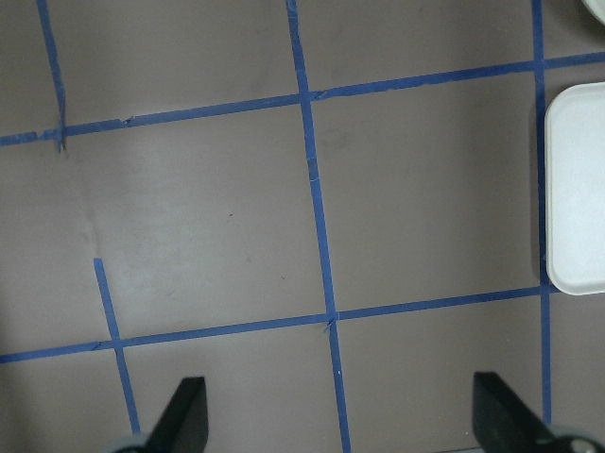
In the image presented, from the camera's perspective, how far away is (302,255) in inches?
18.96

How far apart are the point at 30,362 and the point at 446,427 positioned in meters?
0.494

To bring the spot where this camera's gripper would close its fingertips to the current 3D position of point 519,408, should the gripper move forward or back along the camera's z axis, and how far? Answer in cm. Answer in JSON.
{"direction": "back", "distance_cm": 4.1}

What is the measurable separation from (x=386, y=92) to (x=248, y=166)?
16.0 centimetres

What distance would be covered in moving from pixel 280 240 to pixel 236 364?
0.157 m

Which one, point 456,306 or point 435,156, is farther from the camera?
point 456,306

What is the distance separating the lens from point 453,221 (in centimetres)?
47.4

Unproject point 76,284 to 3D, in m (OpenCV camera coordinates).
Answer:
(-0.253, 0.064, 0.487)

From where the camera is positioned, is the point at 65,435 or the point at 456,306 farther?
the point at 65,435

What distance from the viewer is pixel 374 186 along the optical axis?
0.466 meters

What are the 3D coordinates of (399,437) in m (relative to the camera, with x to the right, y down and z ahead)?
(0.114, 0.254, 0.527)

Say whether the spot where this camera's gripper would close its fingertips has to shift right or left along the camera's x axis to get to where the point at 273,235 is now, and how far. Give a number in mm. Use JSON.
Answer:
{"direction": "left", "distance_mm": 45}

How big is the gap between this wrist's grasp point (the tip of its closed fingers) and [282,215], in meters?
0.322

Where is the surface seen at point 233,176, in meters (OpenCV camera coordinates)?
(-0.075, -0.052, 0.464)

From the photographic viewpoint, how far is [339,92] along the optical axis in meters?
0.447

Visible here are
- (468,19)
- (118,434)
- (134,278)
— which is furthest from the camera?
(118,434)

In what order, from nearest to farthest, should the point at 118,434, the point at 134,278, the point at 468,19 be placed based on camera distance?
the point at 468,19 → the point at 134,278 → the point at 118,434

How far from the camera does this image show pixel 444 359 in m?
0.506

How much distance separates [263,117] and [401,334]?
28.5 centimetres

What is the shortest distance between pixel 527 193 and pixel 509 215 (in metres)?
0.029

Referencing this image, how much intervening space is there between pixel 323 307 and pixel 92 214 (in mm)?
270

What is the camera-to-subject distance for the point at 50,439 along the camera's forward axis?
528 mm

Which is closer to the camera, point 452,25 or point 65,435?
point 452,25

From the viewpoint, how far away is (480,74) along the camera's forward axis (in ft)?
1.455

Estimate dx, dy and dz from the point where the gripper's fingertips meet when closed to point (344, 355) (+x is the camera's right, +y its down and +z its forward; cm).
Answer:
(3.4, 9.1, 34.5)

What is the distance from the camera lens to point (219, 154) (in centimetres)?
45.9

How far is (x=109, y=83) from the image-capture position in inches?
17.43
